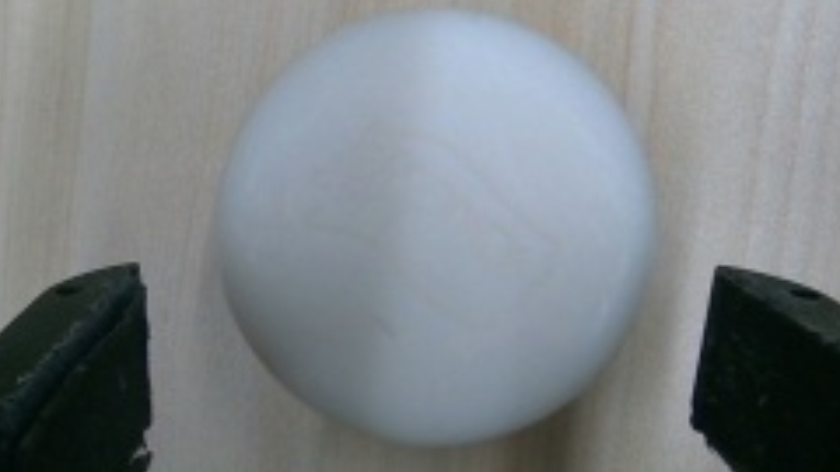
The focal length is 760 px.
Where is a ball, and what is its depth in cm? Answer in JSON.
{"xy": [439, 225], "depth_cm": 10.7}
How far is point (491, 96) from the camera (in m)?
0.11
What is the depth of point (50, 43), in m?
0.15
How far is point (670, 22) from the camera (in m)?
0.14
